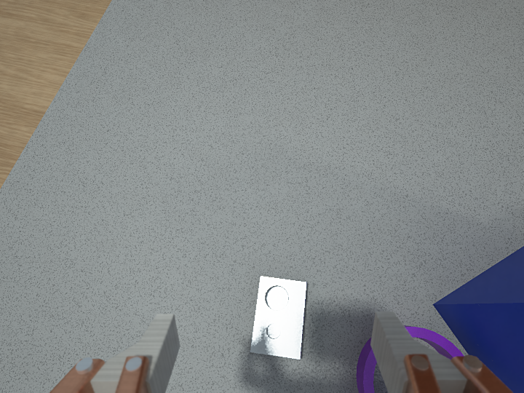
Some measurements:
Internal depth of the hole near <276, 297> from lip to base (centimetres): 1.3 cm
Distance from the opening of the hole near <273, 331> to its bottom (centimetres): 0.7 cm
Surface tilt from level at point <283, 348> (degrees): 0°
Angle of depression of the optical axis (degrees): 70°
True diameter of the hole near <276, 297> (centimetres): 2.3 cm
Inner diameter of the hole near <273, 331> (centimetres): 1.3 cm
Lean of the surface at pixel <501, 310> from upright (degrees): 0°
